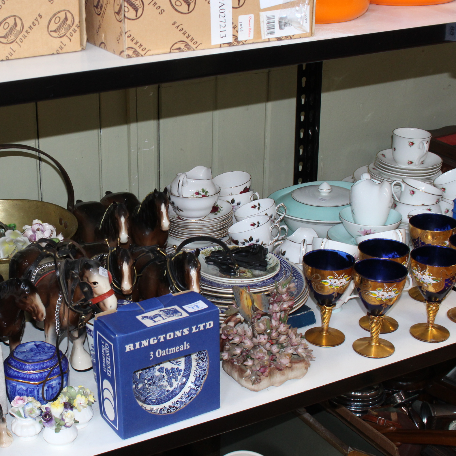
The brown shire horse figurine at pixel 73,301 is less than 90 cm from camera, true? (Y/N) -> N
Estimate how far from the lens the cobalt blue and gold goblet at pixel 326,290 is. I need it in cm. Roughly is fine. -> 167 cm from the camera.
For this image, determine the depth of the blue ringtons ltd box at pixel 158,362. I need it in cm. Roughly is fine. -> Approximately 149 cm.
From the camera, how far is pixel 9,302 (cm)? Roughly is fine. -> Roughly 159 cm from the viewpoint.
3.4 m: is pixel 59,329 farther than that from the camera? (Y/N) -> N
